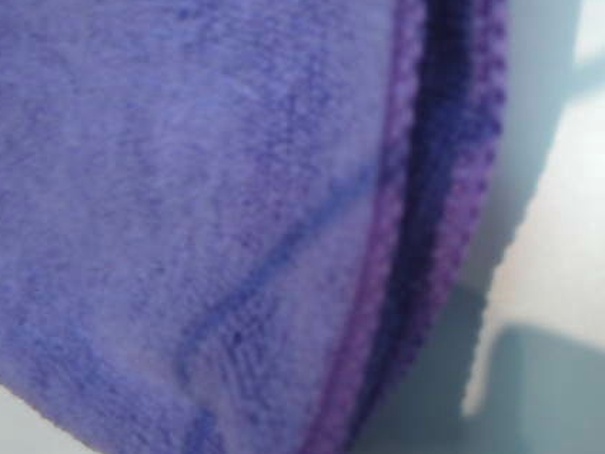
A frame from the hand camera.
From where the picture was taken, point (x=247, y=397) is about 4 in away.
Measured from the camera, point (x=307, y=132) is 4 in away.
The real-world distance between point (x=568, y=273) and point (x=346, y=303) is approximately 1 in.
